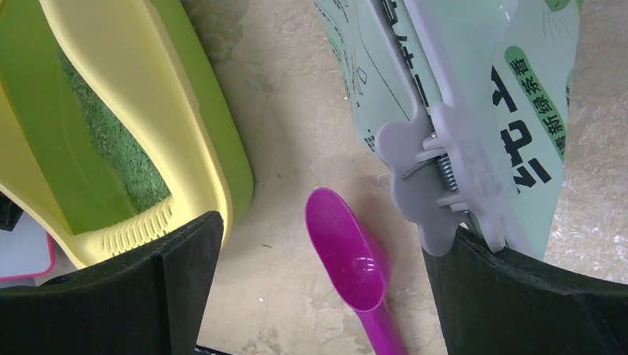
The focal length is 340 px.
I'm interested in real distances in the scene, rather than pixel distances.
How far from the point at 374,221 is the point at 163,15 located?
0.274 meters

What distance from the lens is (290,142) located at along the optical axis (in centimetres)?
35.3

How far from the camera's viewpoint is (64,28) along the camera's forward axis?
25.0cm

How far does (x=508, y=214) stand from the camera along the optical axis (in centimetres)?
10.3

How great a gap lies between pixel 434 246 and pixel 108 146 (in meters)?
0.487

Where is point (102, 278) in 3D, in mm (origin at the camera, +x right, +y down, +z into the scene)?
(-48, 23, 77)

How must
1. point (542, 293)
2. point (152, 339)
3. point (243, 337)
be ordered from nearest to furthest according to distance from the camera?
1. point (542, 293)
2. point (152, 339)
3. point (243, 337)

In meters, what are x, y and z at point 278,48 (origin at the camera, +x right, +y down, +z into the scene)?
(-0.035, -0.129, 0.337)

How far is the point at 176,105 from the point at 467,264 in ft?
0.873

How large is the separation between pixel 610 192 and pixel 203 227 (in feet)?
0.937

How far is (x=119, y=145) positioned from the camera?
1.497ft

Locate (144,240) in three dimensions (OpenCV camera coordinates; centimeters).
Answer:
(-17.5, 6.5, 34.8)

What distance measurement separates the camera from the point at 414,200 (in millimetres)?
108

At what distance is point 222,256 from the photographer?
432 millimetres

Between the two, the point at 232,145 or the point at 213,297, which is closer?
the point at 232,145

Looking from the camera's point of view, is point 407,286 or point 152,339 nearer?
point 152,339

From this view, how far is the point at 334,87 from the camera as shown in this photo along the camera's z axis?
319 mm

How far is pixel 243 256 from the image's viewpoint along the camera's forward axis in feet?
1.363

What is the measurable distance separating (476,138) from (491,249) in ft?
0.111

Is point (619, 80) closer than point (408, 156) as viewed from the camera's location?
No

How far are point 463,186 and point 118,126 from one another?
0.468 meters

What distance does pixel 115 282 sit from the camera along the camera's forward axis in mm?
75

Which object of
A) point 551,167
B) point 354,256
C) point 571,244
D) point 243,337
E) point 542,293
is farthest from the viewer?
point 243,337
